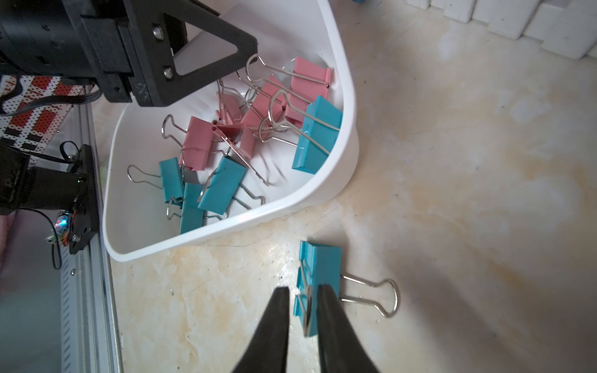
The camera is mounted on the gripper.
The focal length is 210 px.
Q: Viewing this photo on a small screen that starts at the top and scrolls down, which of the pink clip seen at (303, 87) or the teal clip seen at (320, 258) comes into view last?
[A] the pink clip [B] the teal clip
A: B
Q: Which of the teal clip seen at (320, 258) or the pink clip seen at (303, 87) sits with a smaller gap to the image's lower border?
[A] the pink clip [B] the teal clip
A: B
